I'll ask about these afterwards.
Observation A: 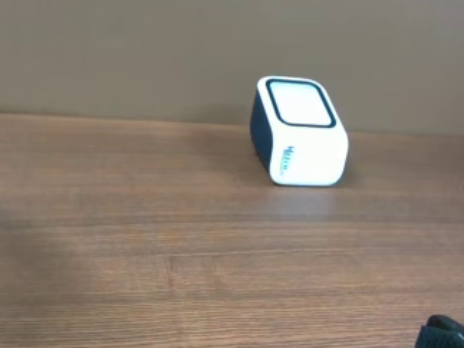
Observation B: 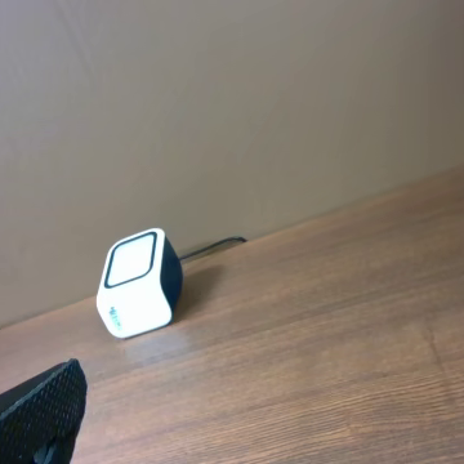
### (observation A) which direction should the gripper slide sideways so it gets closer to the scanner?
Right.

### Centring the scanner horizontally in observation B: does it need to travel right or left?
Right.

